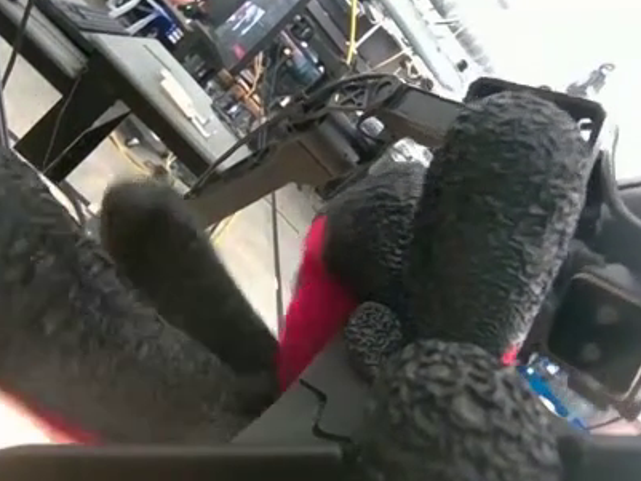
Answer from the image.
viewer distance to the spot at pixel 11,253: 3.2 inches
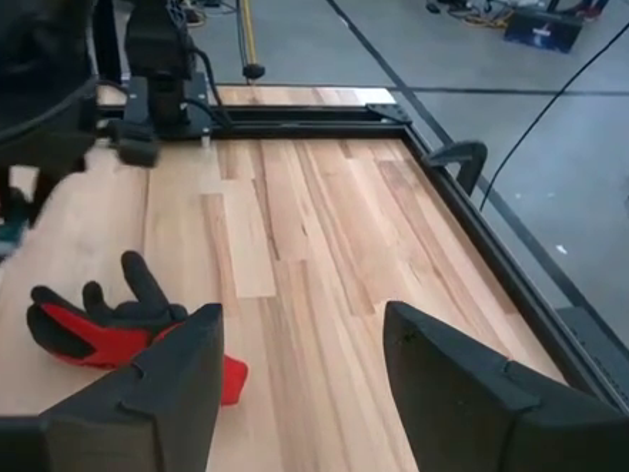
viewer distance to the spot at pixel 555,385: 2.8 inches
